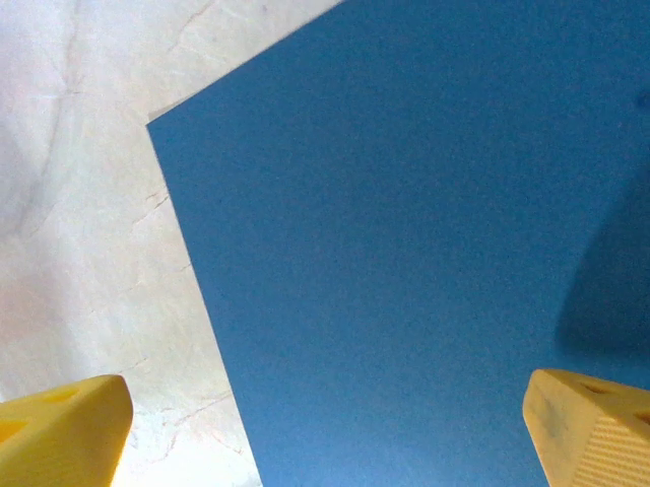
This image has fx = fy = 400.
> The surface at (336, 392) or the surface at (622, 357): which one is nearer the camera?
surface at (622, 357)
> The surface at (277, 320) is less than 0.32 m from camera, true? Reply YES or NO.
YES
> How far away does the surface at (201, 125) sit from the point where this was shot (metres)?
0.137
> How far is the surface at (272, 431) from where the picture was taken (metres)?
0.152
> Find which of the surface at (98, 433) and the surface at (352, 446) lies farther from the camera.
surface at (352, 446)
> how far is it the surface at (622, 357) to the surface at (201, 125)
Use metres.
0.135
